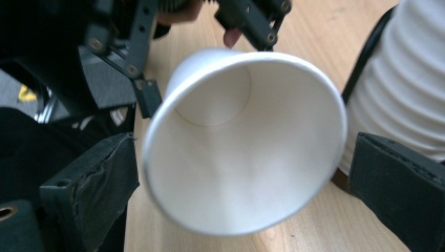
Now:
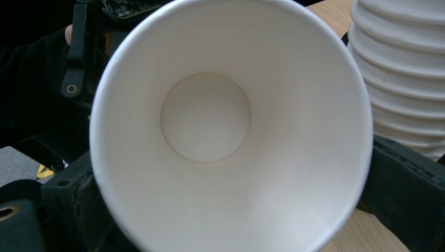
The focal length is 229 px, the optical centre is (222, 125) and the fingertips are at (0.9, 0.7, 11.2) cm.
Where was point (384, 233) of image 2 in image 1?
[360, 214]
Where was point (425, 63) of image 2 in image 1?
out of view
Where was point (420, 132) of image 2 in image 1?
[428, 135]
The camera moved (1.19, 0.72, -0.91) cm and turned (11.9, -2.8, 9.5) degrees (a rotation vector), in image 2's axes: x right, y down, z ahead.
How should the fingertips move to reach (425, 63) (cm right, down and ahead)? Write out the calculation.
In image 1: out of view, so can't triangulate
Depth by eye ≈ 10.2 cm
Right of the camera ≈ 9.2 cm
Down from the camera ≈ -2.8 cm
From the fingertips = (right, down, depth) - fingertips = (9.2, -2.8, 10.2) - (0.9, 0.7, 11.2) = (8.3, -3.5, -1.0) cm
If I closed now, would that point be between the fingertips? no
